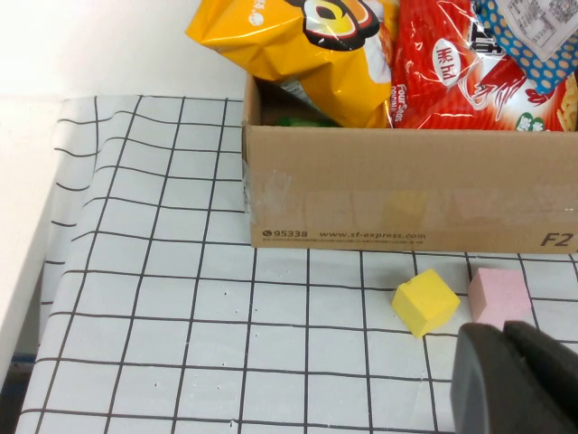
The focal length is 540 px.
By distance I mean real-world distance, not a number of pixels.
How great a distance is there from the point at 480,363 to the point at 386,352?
359mm

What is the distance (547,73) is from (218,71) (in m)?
0.338

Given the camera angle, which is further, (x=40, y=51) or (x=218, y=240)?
(x=40, y=51)

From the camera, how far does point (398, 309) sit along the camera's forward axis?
1.496ft

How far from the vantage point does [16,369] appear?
0.462m

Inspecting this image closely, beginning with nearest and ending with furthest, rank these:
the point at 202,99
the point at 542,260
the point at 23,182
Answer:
the point at 542,260, the point at 23,182, the point at 202,99

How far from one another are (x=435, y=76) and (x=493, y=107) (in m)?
0.051

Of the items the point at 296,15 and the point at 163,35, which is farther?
the point at 163,35

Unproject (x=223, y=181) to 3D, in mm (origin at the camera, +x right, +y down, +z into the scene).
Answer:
(-64, -43, 555)

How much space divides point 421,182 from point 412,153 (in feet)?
0.107

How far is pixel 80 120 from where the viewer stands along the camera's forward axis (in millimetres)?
613

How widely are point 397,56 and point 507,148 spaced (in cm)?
11.9

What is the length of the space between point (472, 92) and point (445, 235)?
123 mm

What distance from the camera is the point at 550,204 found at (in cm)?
43.9

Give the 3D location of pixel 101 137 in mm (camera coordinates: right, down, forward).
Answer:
(-200, -93, 593)

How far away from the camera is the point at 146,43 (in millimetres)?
583

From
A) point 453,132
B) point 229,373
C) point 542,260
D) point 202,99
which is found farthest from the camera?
point 202,99

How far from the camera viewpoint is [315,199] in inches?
17.34

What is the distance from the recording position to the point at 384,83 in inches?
17.24

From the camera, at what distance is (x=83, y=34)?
0.574 meters

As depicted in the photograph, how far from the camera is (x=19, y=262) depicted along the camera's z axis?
0.496m

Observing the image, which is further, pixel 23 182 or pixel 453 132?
pixel 23 182

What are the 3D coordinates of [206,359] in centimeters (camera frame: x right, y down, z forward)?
(-6.4, 10.8, 43.4)
